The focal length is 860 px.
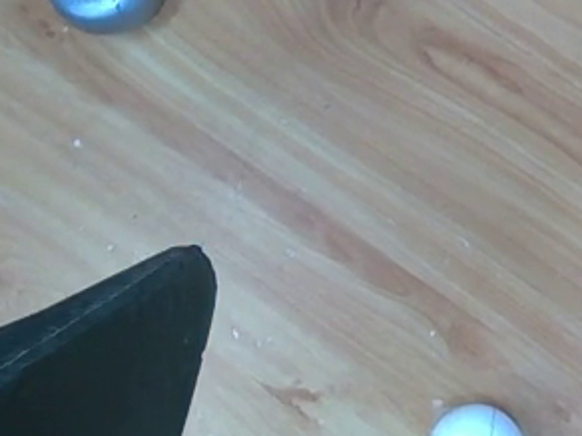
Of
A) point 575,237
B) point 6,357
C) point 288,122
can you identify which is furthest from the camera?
point 288,122

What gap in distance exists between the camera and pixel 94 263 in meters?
0.39

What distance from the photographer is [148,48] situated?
39.5 cm

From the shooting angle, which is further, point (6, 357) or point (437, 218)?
point (437, 218)

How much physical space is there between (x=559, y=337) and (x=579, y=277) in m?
0.03

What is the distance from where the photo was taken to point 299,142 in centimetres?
37.9

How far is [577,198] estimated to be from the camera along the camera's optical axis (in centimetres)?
35.3

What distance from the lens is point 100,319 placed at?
120mm

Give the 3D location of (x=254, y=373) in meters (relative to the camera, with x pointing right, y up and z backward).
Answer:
(-0.013, -0.065, -0.377)

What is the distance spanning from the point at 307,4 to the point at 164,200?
10.5 cm

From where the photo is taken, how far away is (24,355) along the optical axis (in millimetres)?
106

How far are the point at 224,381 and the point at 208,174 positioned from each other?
88 millimetres

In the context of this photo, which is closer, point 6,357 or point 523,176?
point 6,357

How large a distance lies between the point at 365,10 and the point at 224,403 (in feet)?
0.58

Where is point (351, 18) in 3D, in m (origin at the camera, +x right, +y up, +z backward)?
(0.027, 0.088, -0.378)

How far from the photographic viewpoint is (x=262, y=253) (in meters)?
0.38

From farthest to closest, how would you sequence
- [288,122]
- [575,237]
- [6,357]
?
1. [288,122]
2. [575,237]
3. [6,357]

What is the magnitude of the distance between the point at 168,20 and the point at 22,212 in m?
0.10

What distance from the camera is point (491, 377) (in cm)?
35.7

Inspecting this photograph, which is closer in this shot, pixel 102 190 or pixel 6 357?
pixel 6 357

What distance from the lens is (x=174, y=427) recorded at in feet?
0.47

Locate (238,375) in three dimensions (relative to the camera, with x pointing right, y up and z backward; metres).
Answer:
(-0.020, -0.066, -0.378)

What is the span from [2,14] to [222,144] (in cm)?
11.4
